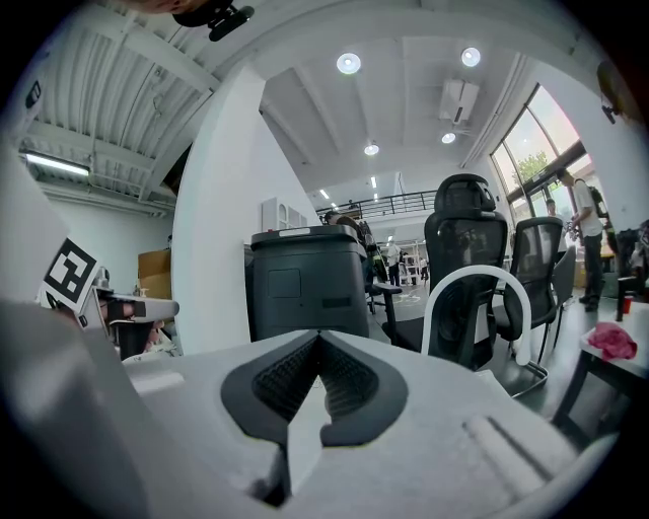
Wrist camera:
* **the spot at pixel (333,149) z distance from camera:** 485.4cm
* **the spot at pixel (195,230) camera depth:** 43.3cm
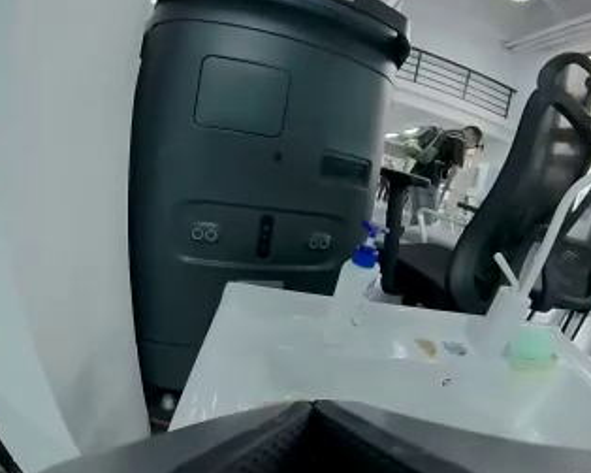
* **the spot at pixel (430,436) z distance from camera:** 6.7cm
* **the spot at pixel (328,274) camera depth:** 62.3cm
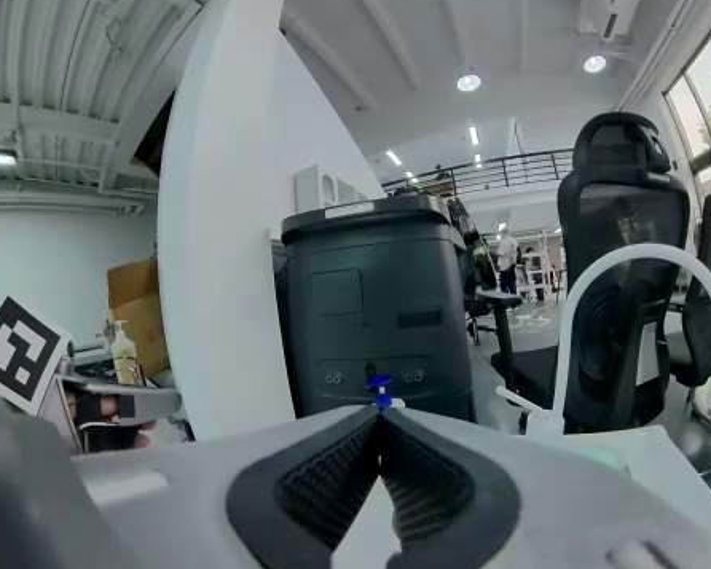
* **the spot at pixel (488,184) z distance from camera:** 504.0cm
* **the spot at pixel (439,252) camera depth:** 62.2cm
